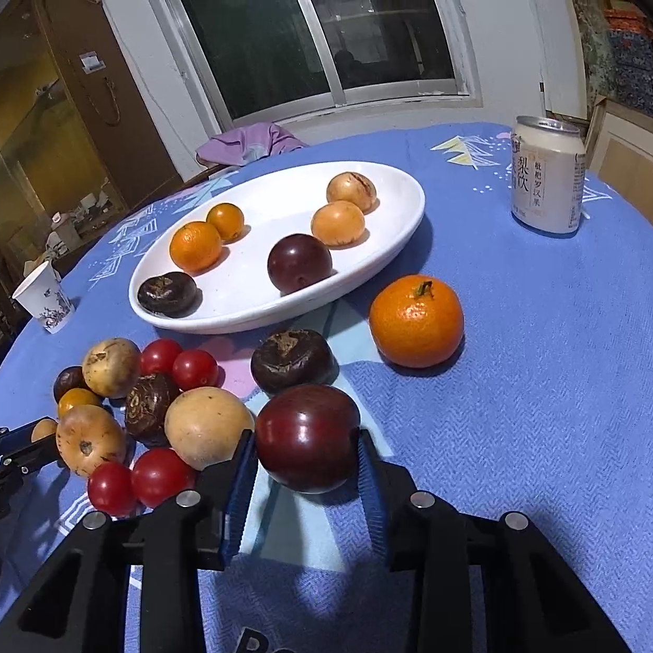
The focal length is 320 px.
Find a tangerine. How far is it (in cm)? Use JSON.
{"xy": [416, 318], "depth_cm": 13.2}
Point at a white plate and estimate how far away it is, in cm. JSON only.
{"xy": [279, 204], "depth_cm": 31.5}
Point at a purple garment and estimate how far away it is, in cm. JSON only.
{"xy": [242, 145], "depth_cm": 93.5}
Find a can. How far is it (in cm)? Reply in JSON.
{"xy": [553, 171], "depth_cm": 14.8}
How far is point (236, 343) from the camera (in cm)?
20.5
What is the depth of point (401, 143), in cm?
39.4
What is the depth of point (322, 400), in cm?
11.2
